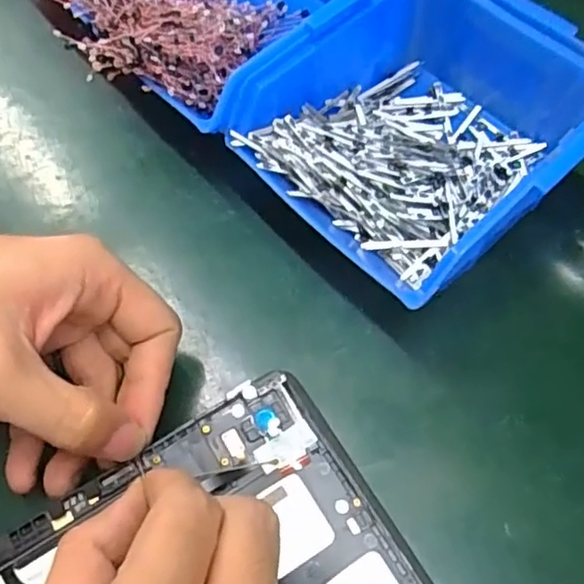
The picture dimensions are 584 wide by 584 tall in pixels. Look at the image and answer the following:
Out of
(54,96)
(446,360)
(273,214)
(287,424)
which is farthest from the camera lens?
(54,96)

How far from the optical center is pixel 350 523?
0.713 ft

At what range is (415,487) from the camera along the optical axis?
0.806 feet

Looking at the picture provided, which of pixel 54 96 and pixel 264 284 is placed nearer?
pixel 264 284

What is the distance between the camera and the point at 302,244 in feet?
0.958

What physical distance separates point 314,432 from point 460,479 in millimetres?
65

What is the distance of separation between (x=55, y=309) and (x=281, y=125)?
0.449ft

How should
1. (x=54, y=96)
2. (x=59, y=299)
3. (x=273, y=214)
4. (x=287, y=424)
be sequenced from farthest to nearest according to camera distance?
(x=54, y=96)
(x=273, y=214)
(x=287, y=424)
(x=59, y=299)

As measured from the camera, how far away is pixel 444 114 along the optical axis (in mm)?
321

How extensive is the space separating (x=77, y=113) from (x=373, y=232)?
184 millimetres

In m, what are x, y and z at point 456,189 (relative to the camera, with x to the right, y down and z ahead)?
(0.080, -0.050, 0.293)

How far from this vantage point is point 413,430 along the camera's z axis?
255mm

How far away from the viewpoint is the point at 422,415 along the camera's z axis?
257 millimetres

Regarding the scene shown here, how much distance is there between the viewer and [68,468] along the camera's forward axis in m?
0.230

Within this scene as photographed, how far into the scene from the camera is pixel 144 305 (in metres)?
0.233

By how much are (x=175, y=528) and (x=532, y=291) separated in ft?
0.649

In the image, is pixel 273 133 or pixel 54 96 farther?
pixel 54 96

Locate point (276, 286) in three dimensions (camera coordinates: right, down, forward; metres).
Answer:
(-0.007, -0.003, 0.287)

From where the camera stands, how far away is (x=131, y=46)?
0.286 meters

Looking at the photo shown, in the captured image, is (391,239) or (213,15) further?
(213,15)

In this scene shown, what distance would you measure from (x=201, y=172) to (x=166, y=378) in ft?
0.407

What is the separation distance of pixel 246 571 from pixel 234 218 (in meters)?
0.182

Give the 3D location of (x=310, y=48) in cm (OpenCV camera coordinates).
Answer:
(0.8, -10.9, 27.0)
